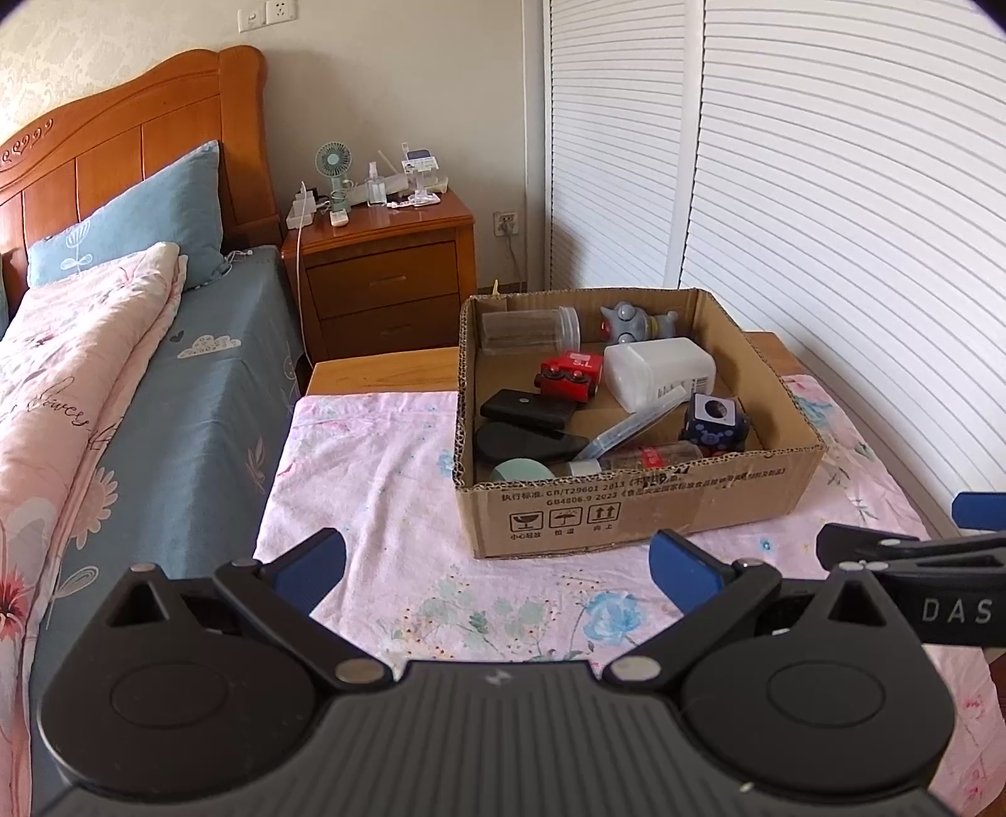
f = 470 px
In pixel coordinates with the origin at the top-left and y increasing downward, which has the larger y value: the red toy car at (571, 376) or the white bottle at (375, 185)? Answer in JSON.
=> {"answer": "the red toy car"}
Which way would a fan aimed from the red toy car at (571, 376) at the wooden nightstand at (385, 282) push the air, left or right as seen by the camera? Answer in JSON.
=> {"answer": "left"}
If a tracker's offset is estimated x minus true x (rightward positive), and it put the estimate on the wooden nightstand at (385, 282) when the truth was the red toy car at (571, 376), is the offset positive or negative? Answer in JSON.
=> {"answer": "negative"}
